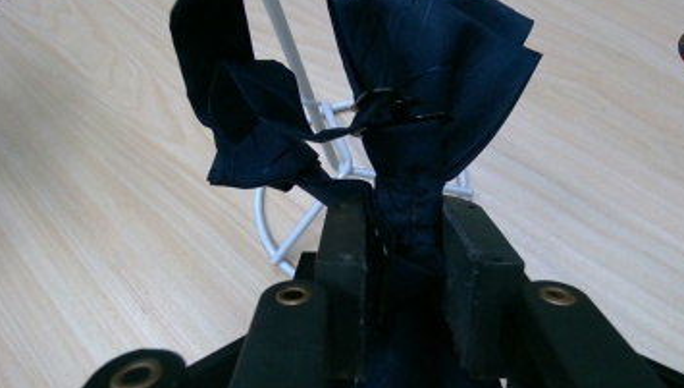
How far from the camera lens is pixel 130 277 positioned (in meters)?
0.276

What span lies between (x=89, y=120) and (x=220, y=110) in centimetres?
29.2

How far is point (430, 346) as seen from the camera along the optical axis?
9.0cm

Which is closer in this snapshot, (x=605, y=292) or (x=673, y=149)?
(x=605, y=292)

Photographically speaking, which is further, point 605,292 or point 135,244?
point 135,244

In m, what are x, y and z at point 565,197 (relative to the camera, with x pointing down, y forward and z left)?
(0.002, 0.241, -0.133)

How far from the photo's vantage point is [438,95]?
93mm

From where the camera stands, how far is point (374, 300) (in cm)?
9.3

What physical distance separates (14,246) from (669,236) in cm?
42.0

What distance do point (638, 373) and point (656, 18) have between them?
0.329 metres

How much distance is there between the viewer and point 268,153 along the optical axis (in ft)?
0.375

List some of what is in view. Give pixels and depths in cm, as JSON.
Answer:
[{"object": "small black clip", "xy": [395, 103], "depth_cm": 9.3}]

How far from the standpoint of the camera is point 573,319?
0.063m

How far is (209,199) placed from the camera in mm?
289

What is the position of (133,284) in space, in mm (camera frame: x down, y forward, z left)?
(58, 272, 132)

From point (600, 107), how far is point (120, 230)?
1.080ft

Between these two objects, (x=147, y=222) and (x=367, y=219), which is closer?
(x=367, y=219)

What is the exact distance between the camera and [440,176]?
0.095 metres
